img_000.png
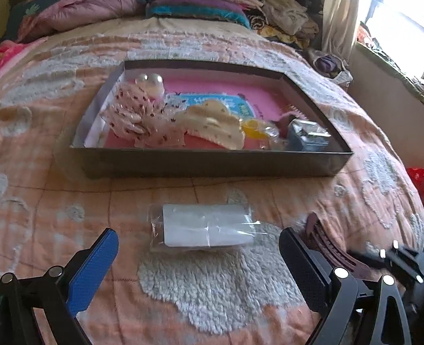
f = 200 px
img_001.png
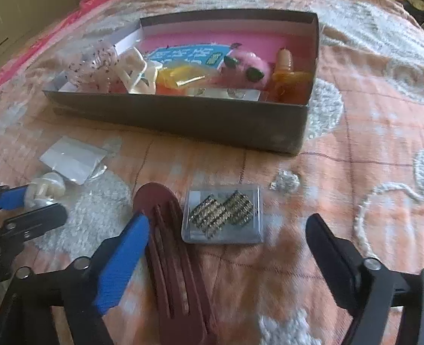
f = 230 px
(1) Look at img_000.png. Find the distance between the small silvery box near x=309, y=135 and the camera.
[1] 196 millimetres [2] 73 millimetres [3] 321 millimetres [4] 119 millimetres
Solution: 1
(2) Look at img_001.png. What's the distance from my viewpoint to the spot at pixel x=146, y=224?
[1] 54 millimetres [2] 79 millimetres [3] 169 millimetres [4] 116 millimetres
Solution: 4
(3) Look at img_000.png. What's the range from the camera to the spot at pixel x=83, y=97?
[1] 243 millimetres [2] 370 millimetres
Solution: 1
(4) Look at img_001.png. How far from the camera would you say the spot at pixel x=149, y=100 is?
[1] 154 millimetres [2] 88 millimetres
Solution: 1
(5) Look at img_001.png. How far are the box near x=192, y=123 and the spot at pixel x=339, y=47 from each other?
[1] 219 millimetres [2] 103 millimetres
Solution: 1
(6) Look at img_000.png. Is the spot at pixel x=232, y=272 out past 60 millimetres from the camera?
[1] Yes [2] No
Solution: 1
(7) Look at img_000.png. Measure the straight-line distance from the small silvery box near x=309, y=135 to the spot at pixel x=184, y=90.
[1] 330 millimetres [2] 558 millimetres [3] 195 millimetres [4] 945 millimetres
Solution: 3
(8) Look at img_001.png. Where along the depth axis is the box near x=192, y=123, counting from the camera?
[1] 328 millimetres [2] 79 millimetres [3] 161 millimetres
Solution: 3
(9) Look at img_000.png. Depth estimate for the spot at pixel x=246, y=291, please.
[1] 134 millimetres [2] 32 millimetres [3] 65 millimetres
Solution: 1
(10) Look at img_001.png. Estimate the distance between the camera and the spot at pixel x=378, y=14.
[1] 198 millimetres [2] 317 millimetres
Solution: 2
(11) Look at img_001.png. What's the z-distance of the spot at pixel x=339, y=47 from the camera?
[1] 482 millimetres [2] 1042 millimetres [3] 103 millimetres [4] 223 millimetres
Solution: 4
